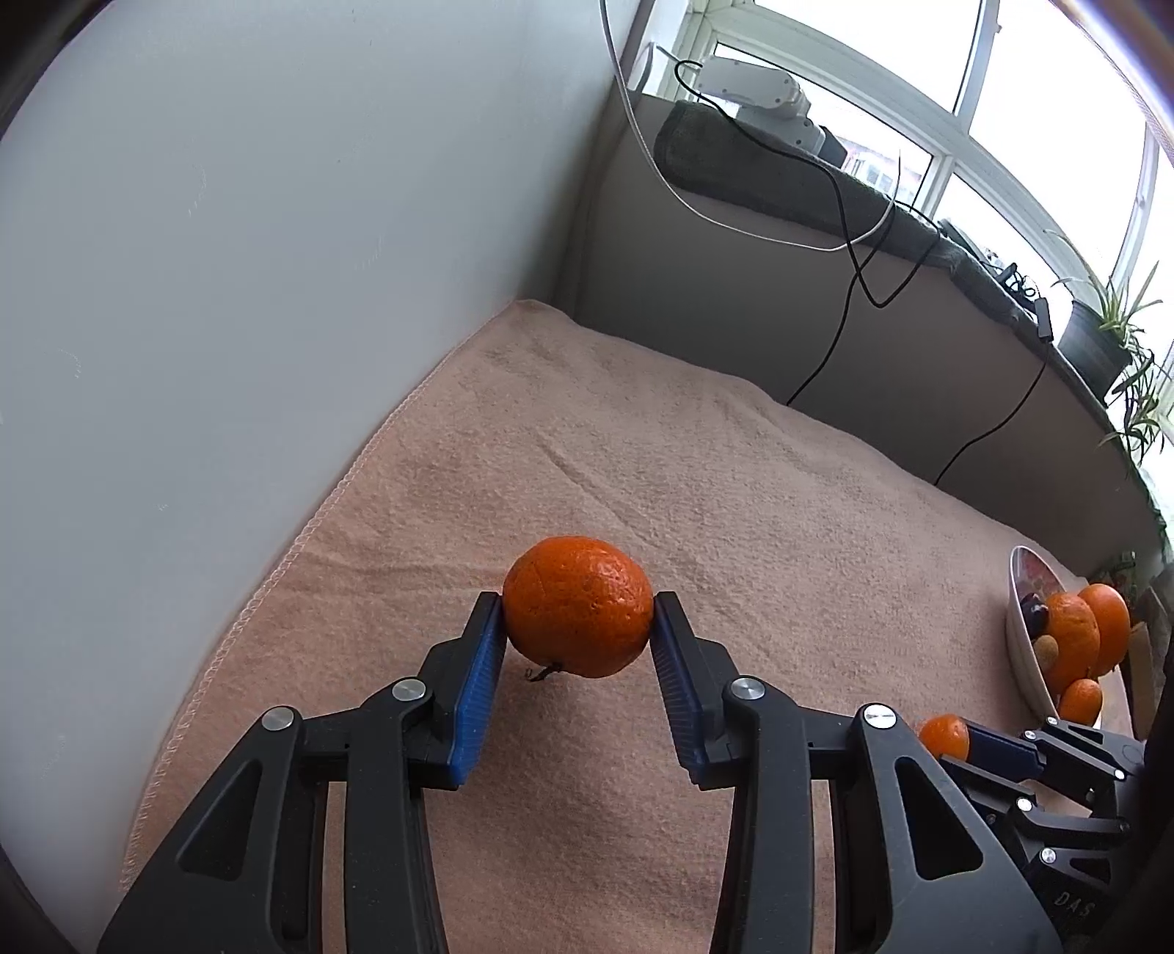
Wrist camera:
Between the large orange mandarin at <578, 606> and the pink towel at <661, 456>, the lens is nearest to the large orange mandarin.
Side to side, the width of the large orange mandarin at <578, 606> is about 3.7 centimeters.
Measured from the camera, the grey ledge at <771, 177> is 29.9 centimeters away.
